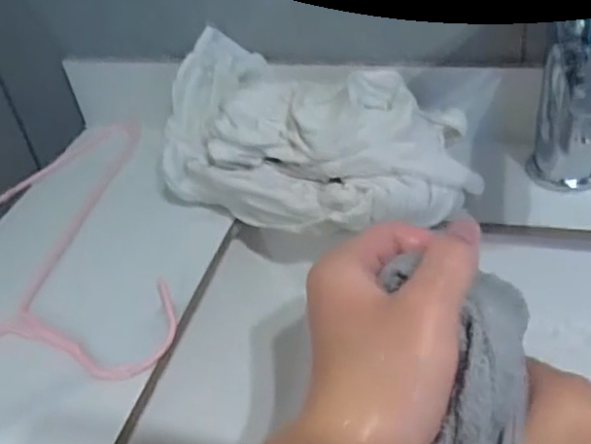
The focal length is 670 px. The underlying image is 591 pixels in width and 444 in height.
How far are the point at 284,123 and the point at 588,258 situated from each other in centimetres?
24.4

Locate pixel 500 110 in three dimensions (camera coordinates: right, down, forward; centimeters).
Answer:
(14.7, -8.0, 47.5)

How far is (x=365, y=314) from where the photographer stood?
0.903 ft

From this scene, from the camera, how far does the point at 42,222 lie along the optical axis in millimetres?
514

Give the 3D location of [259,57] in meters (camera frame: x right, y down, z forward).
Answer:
(-0.027, -0.124, 0.512)

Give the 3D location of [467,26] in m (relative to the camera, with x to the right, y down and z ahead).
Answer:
(0.122, -0.138, 0.470)

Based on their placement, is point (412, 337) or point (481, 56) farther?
point (481, 56)

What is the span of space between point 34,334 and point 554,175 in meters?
0.345

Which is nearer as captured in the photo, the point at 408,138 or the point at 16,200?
the point at 408,138

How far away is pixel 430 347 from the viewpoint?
0.872 ft

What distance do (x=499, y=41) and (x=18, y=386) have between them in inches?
14.72

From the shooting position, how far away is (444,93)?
1.574 ft

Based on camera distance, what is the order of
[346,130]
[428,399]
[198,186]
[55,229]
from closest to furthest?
1. [428,399]
2. [346,130]
3. [198,186]
4. [55,229]

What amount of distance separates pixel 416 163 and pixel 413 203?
0.024 meters

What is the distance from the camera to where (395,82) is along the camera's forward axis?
1.412 ft

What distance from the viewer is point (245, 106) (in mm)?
425

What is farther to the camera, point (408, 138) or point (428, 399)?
point (408, 138)

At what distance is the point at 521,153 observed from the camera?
1.566ft

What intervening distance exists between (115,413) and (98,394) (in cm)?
1.6

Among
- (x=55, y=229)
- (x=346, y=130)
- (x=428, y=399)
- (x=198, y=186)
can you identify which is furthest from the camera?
(x=55, y=229)

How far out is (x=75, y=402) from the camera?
36.2 centimetres

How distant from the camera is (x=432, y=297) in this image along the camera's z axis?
0.273 metres

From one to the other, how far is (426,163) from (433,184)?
0.015m
